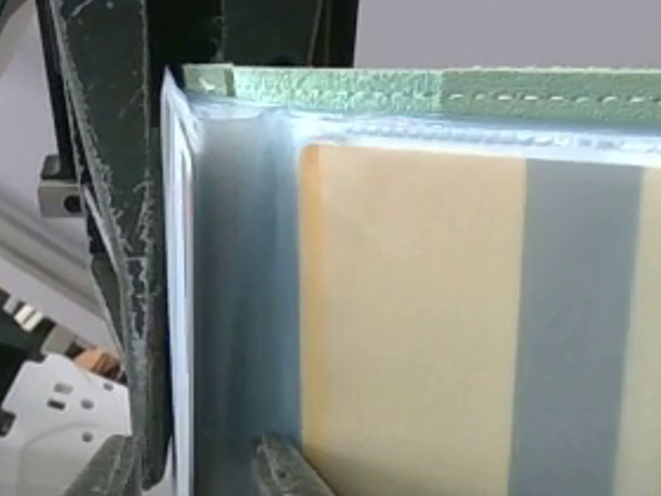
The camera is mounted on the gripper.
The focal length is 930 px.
Checking: how far is the card holder at x=565, y=86 from my camera right now?
=> Roughly 12.6 cm.
Compare the depth of point x=95, y=175 and point x=655, y=260; which is closer to the camera?
=> I'd say point x=655, y=260.
Looking from the camera, how much further away is point x=204, y=461 than point x=343, y=180?
=> Around 2.5 cm, I think.
Camera-to-credit cards at x=411, y=360 range?
=> It's roughly 12.4 cm from the lens.
camera to point x=374, y=461 distance pls
=> 12.9 cm.
How far does point x=501, y=485 lie from the point of view of this shot?
=> Maybe 12.5 cm.
How far away from the viewer does point x=577, y=284 sit?
=> Around 11.6 cm.
